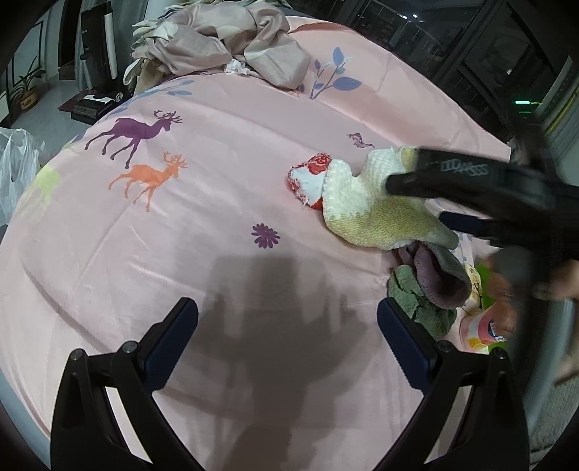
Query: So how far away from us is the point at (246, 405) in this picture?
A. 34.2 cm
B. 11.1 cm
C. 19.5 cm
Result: B. 11.1 cm
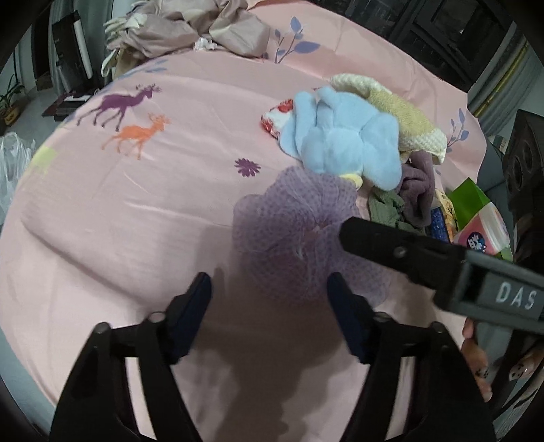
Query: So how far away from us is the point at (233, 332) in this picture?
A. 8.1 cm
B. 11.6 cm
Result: B. 11.6 cm
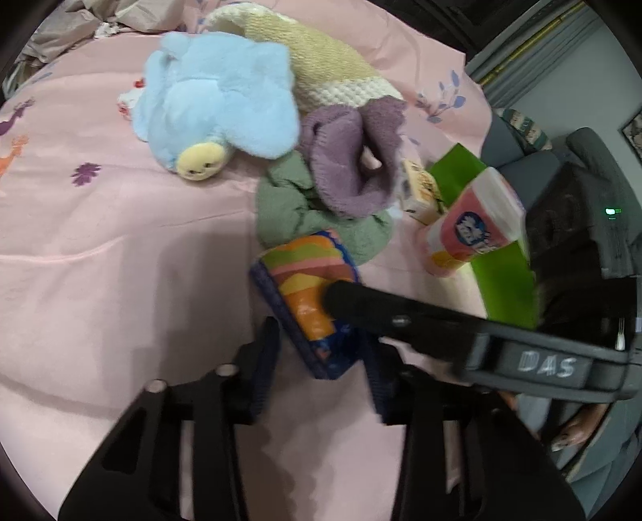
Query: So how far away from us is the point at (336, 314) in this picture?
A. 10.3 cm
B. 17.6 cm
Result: A. 10.3 cm
